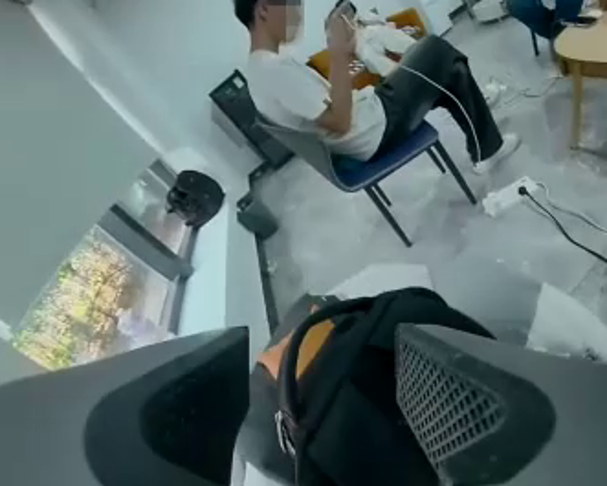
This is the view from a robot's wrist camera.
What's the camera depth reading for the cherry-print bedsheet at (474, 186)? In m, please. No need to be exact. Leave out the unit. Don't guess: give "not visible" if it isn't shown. not visible
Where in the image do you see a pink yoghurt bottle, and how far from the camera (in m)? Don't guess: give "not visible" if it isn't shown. not visible
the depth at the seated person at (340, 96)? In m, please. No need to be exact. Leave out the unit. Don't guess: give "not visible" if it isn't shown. 0.9
